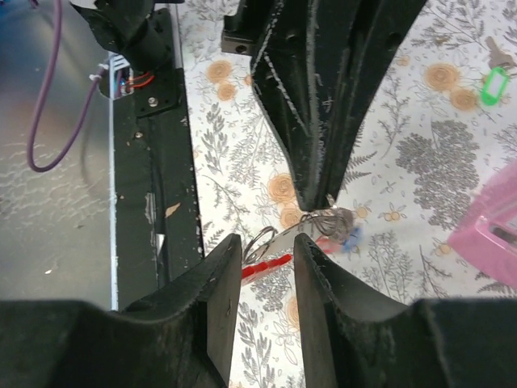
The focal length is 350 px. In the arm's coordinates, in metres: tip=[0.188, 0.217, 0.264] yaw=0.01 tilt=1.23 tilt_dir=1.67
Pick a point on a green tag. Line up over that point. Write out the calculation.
Green tag: pixel (498, 78)
Where the gripper would land: (328, 291)
Offset right in the picture ~ 0.215 m
Offset up in the picture ~ 0.238 m
Picture right, in the arm's axes = (cos(yaw), sin(yaw)) = (cos(0.01), sin(0.01)) = (1.000, 0.010)
Picture up, in the arm's axes = (-sin(yaw), cos(yaw)) = (-0.010, 1.000)
Move = offset right * picture right + offset up * picture up = 0.215 * (1.000, 0.010) + 0.238 * (-0.010, 1.000) = (0.213, 0.240) m
New position = tip + move = (0.188, 0.217) + (0.213, 0.240) = (0.401, 0.457) m
Length of the move = sqrt(0.213**2 + 0.240**2) = 0.321 m
Lined up to begin with (within 0.02 m)? 0.321 >= 0.02, so no
